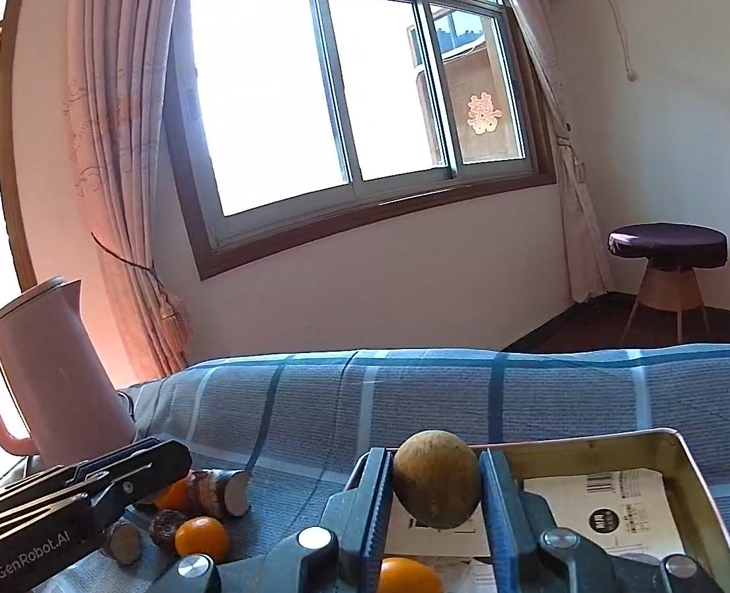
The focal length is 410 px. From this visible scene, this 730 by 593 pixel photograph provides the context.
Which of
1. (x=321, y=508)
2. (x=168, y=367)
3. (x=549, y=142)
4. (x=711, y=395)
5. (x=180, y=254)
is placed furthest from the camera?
(x=549, y=142)

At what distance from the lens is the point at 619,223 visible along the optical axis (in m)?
2.057

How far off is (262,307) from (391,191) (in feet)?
2.219

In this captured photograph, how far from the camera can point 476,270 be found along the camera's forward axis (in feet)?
5.768

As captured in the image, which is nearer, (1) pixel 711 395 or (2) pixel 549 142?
(1) pixel 711 395

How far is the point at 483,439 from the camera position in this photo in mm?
264

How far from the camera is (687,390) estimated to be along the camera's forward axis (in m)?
0.203

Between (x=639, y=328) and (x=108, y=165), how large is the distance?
2.233m

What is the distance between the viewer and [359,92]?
4.872 ft

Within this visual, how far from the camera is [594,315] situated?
2.074 metres

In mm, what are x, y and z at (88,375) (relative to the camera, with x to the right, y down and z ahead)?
(-324, 75, 383)

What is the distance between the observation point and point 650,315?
65.72 inches

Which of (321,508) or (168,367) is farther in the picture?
(168,367)

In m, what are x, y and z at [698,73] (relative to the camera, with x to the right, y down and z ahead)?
(1.632, -1.291, 1.348)

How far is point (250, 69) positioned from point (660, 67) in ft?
6.642

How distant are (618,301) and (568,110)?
1.195 m

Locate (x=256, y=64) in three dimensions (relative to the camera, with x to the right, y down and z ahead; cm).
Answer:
(-41.4, -83.1, 124.6)

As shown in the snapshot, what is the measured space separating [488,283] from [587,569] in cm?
183.1

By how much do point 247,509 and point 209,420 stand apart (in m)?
0.132

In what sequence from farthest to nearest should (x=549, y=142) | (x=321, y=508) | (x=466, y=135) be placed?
(x=549, y=142)
(x=466, y=135)
(x=321, y=508)

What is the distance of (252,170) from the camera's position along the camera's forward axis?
4.246 feet

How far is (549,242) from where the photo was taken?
2.039 metres

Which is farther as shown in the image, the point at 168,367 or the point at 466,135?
the point at 466,135
